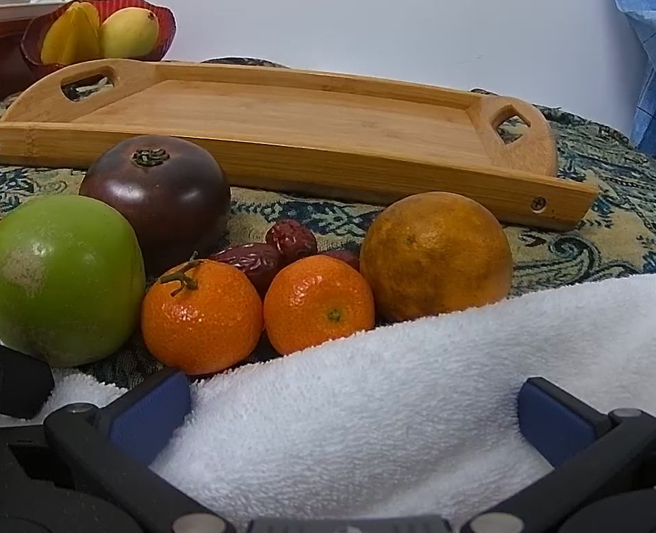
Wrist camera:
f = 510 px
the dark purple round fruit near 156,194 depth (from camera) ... 19.0 cm.
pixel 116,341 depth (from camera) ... 15.1 cm.
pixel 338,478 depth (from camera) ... 11.8 cm.
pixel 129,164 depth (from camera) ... 19.6 cm.
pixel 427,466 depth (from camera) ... 13.0 cm.
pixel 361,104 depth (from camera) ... 42.9 cm.
